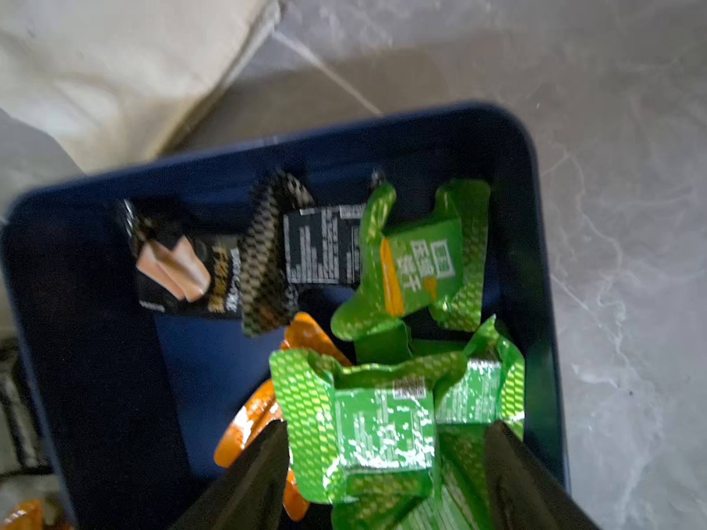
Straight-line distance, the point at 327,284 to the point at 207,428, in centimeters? 11.3 cm
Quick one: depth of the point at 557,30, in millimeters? 138 mm
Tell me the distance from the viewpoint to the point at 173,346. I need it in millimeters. 176 mm
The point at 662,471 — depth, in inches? 6.0 in
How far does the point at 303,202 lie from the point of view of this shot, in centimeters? 15.1 cm
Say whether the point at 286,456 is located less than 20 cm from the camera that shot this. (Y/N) Y
